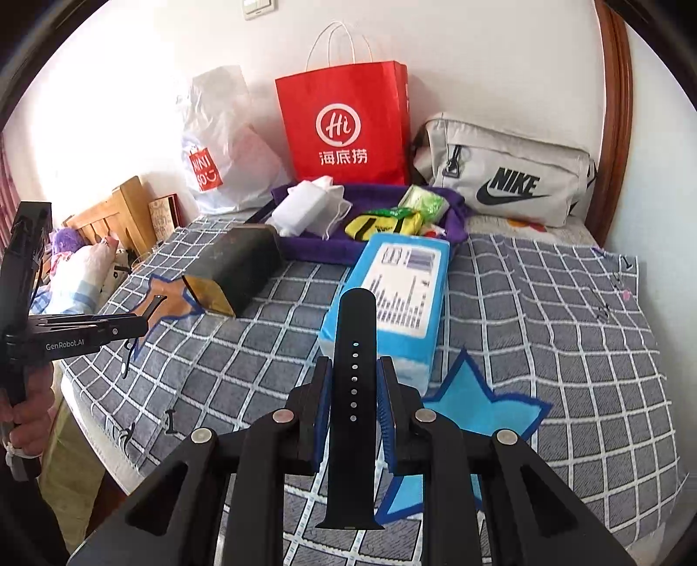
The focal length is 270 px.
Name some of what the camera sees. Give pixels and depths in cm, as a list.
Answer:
- towel [398, 290]: 22.9 cm

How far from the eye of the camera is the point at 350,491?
0.260ft

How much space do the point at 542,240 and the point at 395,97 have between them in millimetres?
344

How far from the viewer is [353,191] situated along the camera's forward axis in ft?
1.59

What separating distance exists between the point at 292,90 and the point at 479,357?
520 millimetres

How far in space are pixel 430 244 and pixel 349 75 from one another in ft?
1.12

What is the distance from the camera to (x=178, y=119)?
368 mm

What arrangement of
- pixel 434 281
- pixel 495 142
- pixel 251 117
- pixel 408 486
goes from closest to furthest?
pixel 408 486, pixel 434 281, pixel 495 142, pixel 251 117

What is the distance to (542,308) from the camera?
0.856ft

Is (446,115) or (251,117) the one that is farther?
(251,117)

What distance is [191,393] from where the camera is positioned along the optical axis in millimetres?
228

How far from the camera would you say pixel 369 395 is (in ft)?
0.35

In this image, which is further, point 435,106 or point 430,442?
point 435,106

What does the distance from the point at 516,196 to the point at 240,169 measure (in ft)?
1.69

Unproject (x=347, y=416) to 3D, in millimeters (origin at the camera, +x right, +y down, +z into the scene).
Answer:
(-3, 49, 101)

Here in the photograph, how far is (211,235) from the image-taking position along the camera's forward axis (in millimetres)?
478

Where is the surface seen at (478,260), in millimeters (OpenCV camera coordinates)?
(168, -49, 336)

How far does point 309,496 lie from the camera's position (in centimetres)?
15.9
